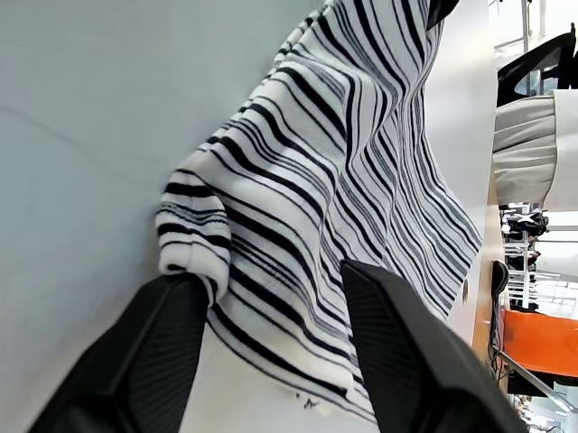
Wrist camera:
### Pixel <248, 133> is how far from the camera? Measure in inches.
3.8 in.

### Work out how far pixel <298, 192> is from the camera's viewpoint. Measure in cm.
I'd estimate 10.1 cm.

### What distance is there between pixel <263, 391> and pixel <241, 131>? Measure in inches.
Roughly 4.1 in.

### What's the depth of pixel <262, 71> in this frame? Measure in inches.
The depth is 4.6 in.

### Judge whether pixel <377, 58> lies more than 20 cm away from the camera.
nope

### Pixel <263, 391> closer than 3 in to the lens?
nope

